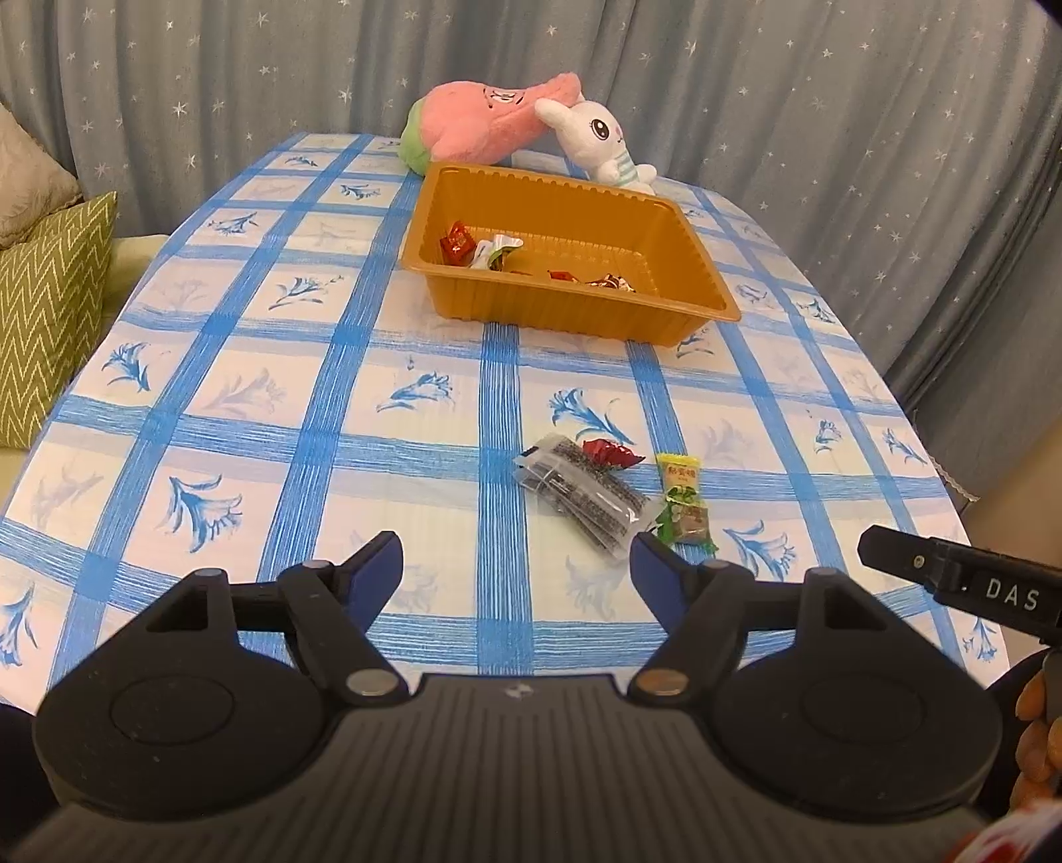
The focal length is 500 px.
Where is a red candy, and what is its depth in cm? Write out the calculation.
Position in the image: (611, 455)
Edge pixels: (581, 444), (634, 465)
Apparent size = √((634 − 581)² + (465 − 444)²) = 57 px
Actual size ≈ 3.7 cm
Distance = focal length × actual size ÷ apparent size = 500 × 3.7 ÷ 57 = 32.5 cm
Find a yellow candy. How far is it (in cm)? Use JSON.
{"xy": [676, 473], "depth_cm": 31.0}
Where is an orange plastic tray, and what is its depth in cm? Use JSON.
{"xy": [690, 263], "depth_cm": 43.5}
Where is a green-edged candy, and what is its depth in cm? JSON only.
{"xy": [687, 522], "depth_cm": 28.4}
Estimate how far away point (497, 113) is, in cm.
53.5
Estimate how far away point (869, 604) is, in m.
0.070
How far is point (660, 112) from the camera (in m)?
0.704
